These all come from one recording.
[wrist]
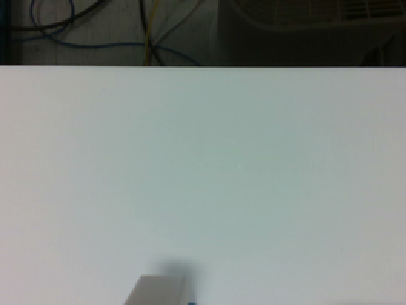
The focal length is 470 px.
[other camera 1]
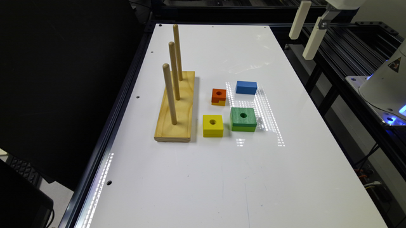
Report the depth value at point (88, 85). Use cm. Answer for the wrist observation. about 32.9 centimetres
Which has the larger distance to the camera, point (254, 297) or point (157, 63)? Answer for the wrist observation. point (157, 63)
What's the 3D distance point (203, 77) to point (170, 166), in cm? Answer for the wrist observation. about 6.6 centimetres
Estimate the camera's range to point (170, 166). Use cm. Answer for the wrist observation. about 32.7 centimetres
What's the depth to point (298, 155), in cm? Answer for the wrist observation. about 32.6 centimetres
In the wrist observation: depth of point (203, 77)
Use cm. about 32.9 centimetres
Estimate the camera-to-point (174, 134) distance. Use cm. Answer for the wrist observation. about 32.7 centimetres
